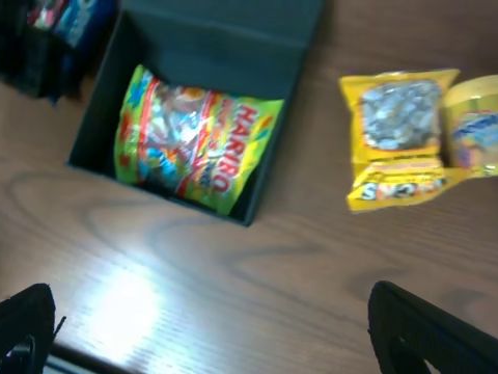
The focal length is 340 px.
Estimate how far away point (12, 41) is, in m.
0.323
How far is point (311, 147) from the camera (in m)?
0.386
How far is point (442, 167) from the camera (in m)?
0.328
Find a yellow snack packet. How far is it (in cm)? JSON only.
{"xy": [392, 99], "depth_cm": 34.3}
